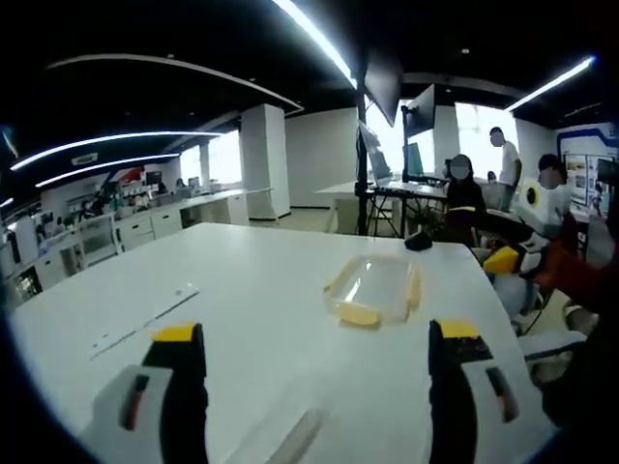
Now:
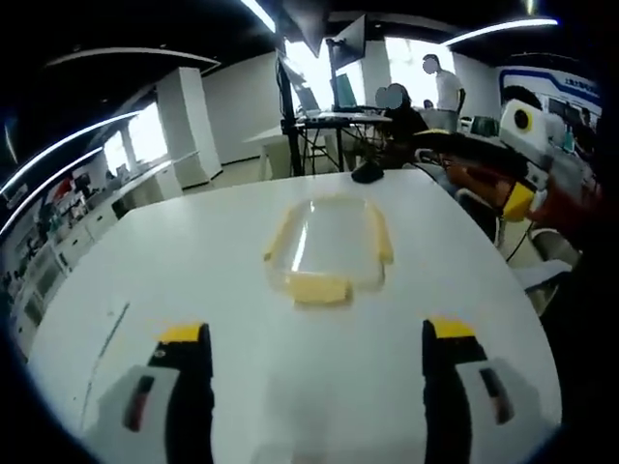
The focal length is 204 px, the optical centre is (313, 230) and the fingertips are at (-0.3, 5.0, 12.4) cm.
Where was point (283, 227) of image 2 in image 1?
[342, 271]
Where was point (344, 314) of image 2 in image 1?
[372, 334]
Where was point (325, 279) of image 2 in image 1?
[364, 309]
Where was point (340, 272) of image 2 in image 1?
[377, 306]
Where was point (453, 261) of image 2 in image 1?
[464, 315]
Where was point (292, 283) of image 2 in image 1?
[340, 308]
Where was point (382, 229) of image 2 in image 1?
[416, 284]
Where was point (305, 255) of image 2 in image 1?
[356, 294]
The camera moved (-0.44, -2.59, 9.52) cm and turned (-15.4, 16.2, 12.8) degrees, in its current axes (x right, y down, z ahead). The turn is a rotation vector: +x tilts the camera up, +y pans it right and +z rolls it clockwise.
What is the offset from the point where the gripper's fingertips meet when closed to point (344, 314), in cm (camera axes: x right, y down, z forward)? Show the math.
In image 1: (372, 334)
Lens distortion: too large to triangulate
Estimated depth ~ 18.7 cm
Right of the camera ~ 3.1 cm
Down from the camera ~ 8.2 cm
Offset = (right, down, depth) - fingertips = (3.1, 8.2, 18.7) - (-0.3, 5.0, 12.4) = (3.4, 3.2, 6.3) cm
Between the fingers? no
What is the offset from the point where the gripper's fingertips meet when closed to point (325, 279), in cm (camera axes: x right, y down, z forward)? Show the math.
In image 1: (364, 309)
Lens distortion: too large to triangulate
Estimated depth ~ 20.8 cm
Right of the camera = (x - centre x) * depth / focal length = (325 - 313) * 20.8 / 204 = 1.2 cm
Down from the camera = (y - centre y) * depth / focal length = (279 - 230) * 20.8 / 204 = 5.0 cm
Offset = (right, down, depth) - fingertips = (1.2, 5.0, 20.8) - (-0.3, 5.0, 12.4) = (1.5, 0.0, 8.4) cm
Between the fingers? no
